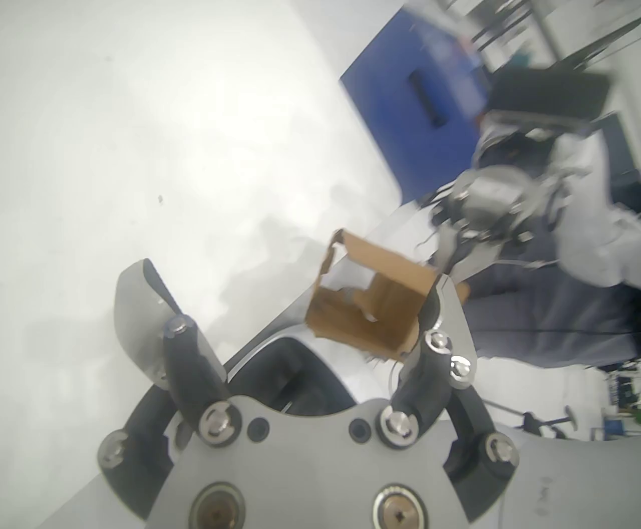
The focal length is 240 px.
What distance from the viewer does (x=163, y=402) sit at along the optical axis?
0.078m

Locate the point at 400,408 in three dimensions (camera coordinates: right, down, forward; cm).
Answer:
(2.4, 4.0, 6.4)

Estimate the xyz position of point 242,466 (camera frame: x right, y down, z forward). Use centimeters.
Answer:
(-1.6, 4.6, 5.2)

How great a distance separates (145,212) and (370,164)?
485 millimetres

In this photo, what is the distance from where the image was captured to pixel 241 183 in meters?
0.362

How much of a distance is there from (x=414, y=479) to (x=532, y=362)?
0.848 metres

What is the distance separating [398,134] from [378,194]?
0.182 m

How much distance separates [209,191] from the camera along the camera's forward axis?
330 millimetres

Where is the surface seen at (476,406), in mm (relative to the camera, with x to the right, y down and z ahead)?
(56, 48, 79)

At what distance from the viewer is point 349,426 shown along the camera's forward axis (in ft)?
0.200

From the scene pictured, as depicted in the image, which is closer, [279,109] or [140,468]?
[140,468]

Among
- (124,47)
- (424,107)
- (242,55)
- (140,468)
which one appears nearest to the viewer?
(140,468)

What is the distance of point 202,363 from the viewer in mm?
72

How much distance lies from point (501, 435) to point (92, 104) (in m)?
0.452

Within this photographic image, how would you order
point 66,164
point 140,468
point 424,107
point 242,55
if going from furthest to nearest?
point 424,107
point 242,55
point 66,164
point 140,468

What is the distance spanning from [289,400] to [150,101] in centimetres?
74.6

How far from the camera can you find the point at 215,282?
30.8 centimetres

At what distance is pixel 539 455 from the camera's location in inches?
9.53

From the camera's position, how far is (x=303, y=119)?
0.473 metres

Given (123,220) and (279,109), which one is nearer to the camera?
(123,220)

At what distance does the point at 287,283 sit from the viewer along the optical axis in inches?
14.51

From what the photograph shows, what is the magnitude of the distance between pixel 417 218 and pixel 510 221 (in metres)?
1.842

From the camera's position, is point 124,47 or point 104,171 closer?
point 104,171
